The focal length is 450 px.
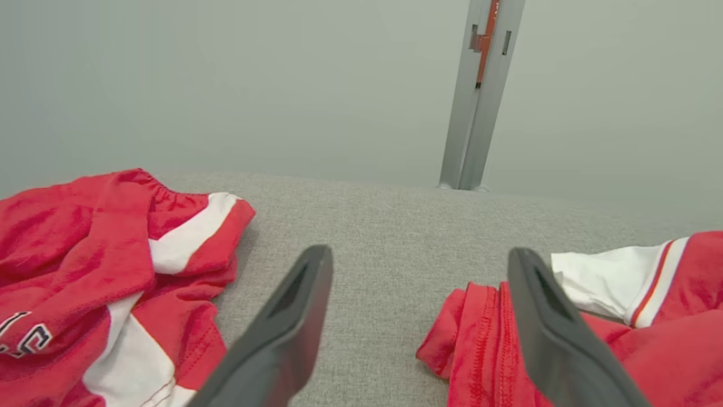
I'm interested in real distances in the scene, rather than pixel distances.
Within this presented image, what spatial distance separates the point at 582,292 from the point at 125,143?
28.49 inches

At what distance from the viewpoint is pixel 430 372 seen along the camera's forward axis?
0.760 ft

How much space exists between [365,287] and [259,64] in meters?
0.50

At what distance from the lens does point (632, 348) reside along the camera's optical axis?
21.9 centimetres

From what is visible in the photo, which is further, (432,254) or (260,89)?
(260,89)

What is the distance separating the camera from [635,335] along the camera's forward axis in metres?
0.22

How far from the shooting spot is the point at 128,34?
26.70 inches

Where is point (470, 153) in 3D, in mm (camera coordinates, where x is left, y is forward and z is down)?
(-188, 755, -85)

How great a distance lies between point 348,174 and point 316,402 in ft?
1.89

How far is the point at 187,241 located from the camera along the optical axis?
27.7cm

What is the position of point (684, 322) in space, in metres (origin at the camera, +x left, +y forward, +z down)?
(-0.176, 0.221, 0.065)

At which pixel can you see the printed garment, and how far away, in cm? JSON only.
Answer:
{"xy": [25, 314], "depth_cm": 19.6}

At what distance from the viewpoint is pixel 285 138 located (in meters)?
0.74

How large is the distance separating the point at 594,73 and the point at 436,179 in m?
0.30

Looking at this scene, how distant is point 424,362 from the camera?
22.9cm

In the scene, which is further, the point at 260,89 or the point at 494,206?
the point at 260,89

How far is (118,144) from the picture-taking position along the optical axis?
29.76 inches

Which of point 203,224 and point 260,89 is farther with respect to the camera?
point 260,89
